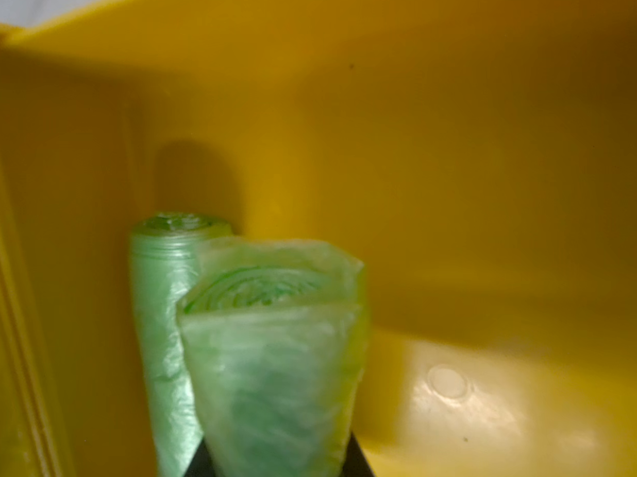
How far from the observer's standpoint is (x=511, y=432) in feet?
0.35

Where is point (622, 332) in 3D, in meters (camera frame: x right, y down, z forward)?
(0.070, 0.020, 0.090)

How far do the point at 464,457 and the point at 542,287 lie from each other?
0.187ft

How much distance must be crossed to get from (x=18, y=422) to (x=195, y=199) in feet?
0.28

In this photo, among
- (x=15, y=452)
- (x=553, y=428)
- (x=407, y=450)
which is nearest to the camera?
(x=15, y=452)

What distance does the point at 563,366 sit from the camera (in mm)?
97

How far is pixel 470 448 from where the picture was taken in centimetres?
11.4

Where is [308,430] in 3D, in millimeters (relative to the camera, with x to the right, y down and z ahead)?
(-2, 34, 67)

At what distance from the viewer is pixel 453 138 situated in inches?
3.69

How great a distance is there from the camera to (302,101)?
107 millimetres

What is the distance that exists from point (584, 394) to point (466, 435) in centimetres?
3.4

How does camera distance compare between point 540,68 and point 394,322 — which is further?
point 394,322

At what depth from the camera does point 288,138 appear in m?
0.11

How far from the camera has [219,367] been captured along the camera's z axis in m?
0.06

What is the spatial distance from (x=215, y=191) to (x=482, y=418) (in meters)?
0.11

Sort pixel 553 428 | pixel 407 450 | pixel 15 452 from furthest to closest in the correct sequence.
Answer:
1. pixel 407 450
2. pixel 553 428
3. pixel 15 452

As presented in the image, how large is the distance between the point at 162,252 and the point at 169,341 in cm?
2.6

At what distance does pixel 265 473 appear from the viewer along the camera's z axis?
68 millimetres

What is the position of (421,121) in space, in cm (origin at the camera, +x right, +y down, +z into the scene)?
(2.7, -2.9, 9.5)

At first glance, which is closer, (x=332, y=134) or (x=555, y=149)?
(x=555, y=149)

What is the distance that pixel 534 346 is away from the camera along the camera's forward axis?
0.324 feet

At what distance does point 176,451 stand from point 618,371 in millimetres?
126

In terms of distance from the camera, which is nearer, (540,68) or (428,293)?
(540,68)
